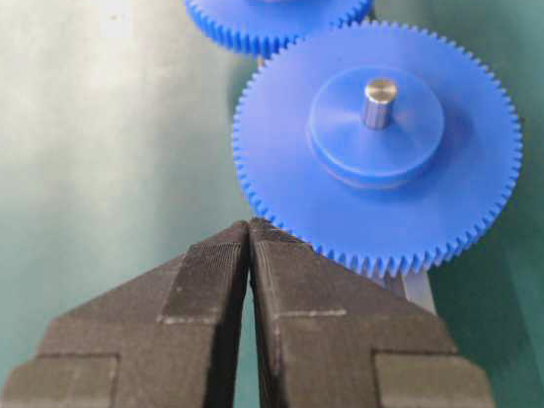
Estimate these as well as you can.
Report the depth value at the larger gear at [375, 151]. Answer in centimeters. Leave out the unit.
25.0

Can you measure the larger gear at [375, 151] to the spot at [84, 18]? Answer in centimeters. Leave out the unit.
21.1

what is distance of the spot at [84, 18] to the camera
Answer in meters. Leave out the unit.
0.372

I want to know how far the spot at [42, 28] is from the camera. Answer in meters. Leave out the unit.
0.370

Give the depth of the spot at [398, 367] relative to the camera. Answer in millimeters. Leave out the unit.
79

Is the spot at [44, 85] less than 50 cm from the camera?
yep

